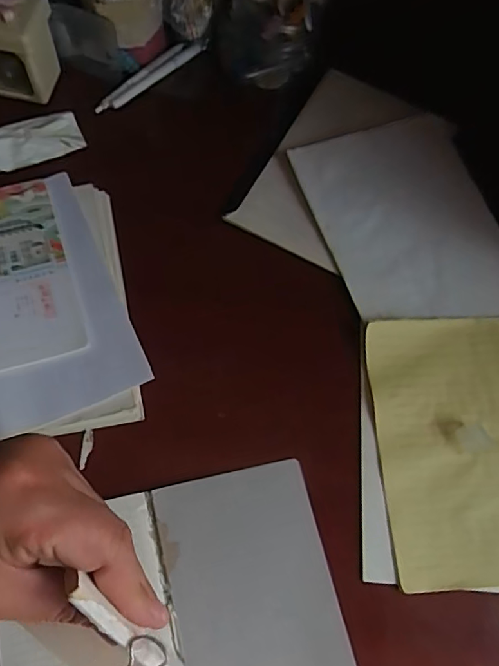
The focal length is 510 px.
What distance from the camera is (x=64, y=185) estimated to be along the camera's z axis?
55.9 centimetres

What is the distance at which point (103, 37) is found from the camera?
24.00 inches

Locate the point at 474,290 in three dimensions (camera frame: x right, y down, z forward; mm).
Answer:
(235, -42, 565)

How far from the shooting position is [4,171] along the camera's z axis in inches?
22.61

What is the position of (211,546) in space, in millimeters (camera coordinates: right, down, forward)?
(-34, 193, 440)

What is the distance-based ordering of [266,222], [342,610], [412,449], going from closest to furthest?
[342,610] < [412,449] < [266,222]

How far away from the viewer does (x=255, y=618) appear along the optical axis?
1.371 feet

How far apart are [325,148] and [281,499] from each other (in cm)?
39.2

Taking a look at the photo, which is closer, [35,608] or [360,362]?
[35,608]

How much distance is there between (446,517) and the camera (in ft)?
1.52

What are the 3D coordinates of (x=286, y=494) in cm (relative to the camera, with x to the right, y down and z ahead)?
(3.4, 15.1, 46.6)

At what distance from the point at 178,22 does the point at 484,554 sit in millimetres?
645

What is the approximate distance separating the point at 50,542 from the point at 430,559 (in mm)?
388

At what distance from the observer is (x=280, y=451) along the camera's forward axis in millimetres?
478

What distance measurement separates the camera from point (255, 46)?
62.1cm

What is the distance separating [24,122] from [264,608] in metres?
0.56

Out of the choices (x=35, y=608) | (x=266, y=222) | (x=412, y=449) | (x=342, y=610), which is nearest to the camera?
(x=35, y=608)

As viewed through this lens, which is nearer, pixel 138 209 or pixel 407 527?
pixel 407 527

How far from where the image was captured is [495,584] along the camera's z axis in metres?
0.44

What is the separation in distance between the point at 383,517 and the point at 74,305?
0.36m

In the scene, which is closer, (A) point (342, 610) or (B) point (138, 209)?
(A) point (342, 610)

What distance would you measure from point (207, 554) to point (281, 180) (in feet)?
1.34

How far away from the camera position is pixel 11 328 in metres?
0.48
